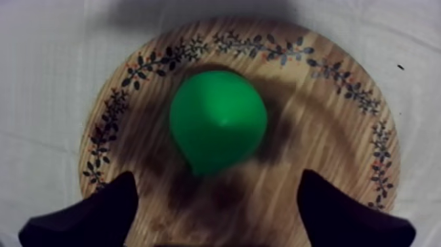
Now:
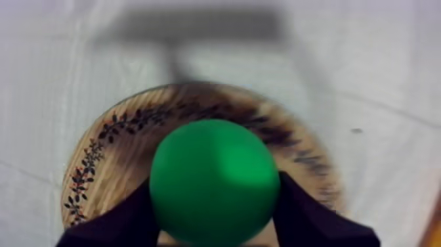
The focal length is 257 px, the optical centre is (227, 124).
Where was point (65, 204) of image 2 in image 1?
[83, 172]
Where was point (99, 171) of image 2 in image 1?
[123, 126]
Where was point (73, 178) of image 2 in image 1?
[92, 138]
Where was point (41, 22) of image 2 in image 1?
out of view
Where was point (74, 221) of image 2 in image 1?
[95, 190]
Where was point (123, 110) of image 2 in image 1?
[150, 49]
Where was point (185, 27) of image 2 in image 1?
out of view
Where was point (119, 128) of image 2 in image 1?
[146, 71]
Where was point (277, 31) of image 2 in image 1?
out of view
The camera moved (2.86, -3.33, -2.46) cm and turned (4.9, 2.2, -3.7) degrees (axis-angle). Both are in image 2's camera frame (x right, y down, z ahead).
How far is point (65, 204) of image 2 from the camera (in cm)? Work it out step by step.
Match in image 1: (83, 172)
Lens distortion: too large to triangulate
Estimated depth ≈ 22.6 cm
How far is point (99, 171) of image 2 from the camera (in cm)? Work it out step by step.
Match in image 1: (123, 126)
Lens distortion: too large to triangulate
Estimated depth ≈ 22.3 cm
